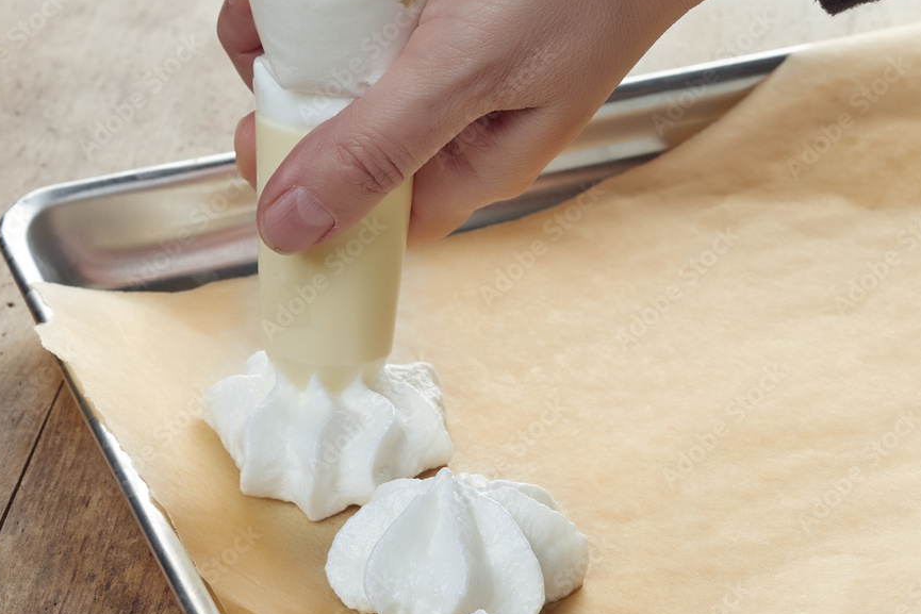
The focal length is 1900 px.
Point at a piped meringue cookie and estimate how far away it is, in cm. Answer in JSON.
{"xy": [455, 553], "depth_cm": 44.6}
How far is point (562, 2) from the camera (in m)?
0.437
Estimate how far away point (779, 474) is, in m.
0.496
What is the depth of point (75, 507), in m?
0.484
